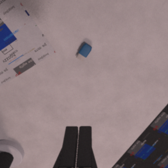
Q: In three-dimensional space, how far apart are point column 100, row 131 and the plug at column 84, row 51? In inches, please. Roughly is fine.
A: 9 in
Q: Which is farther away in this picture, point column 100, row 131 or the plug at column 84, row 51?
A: Point column 100, row 131
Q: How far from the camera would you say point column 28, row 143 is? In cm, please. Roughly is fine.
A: 49 cm
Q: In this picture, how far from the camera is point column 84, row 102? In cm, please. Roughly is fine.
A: 43 cm
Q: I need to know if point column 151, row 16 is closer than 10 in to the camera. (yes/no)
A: No
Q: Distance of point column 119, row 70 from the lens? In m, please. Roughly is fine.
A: 0.39 m
